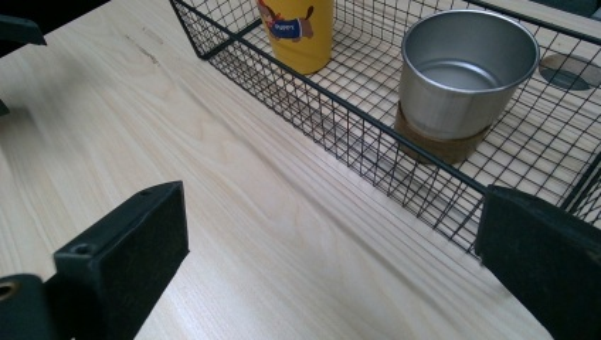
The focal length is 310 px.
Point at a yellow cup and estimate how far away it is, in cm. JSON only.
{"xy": [296, 19], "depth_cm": 25.9}
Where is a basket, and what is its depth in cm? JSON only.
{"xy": [535, 157], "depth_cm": 23.6}
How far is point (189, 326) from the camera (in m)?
0.21
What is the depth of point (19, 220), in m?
0.27
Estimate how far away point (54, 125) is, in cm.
33.4
